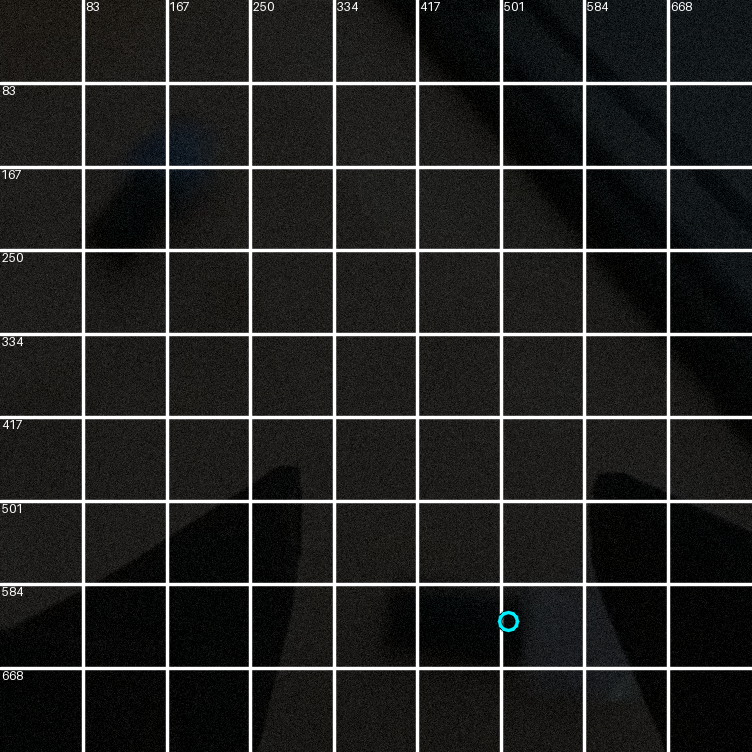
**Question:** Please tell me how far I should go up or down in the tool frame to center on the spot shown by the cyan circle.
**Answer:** Down 4.8 cm.

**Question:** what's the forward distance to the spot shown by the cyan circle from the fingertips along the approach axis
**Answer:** 2.5 cm.

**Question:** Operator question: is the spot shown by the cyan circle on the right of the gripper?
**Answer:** Yes.

